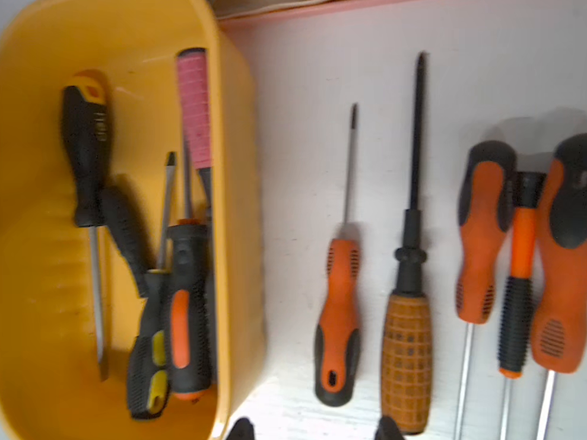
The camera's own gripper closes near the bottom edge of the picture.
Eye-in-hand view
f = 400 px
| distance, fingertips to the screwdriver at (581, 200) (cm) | 15 |
